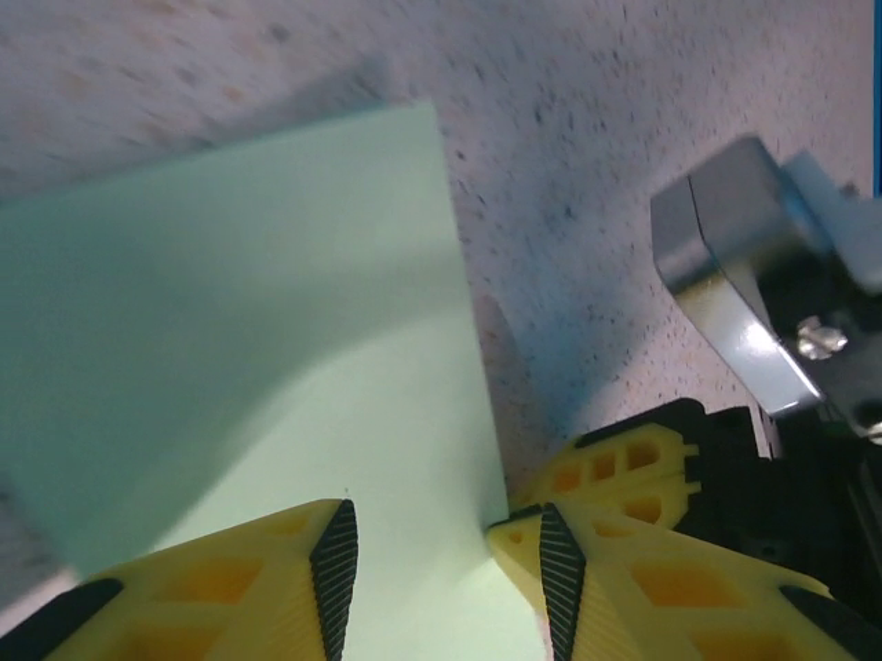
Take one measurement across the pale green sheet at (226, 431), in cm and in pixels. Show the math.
Real size ≈ 10.6 cm
Opposite edges: (10, 476), (482, 380)
Size in pixels = √((482 − 10)² + (476 − 380)²) = 482 px
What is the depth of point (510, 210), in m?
0.155
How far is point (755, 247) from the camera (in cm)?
8.2
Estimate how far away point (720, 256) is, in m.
0.085
